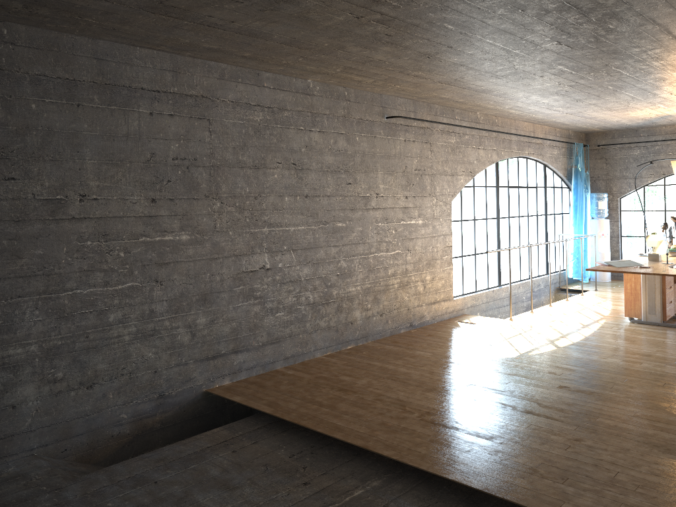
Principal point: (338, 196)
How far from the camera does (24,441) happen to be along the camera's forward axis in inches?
137

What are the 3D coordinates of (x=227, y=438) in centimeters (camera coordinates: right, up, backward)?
(-70, -153, -370)

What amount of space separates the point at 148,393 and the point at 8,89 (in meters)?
2.20

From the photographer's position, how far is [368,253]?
5.83 metres

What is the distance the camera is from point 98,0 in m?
3.14

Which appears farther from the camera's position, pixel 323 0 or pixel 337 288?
pixel 337 288

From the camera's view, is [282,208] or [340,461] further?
[282,208]

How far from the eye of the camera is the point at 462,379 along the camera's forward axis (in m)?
4.56

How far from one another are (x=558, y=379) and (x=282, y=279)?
92.3 inches

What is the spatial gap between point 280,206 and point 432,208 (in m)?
2.31

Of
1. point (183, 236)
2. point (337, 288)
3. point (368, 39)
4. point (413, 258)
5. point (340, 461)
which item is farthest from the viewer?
point (413, 258)

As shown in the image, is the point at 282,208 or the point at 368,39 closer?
the point at 368,39

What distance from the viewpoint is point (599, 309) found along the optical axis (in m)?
7.30

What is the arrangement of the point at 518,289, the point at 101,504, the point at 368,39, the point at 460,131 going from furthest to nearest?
the point at 518,289, the point at 460,131, the point at 368,39, the point at 101,504

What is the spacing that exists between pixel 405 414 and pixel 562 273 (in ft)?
20.7

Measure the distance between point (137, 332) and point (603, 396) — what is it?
329 centimetres

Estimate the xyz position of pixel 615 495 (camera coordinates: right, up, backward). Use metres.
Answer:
(1.31, -1.41, -2.74)

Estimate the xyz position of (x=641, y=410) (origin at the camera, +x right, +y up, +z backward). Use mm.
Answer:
(1988, -1403, -3818)

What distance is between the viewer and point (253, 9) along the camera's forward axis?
10.9 ft

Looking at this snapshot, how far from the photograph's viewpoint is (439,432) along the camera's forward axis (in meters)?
3.53

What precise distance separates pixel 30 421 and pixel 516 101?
5598mm

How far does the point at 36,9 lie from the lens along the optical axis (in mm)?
3259

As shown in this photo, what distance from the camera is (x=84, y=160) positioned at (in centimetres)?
378
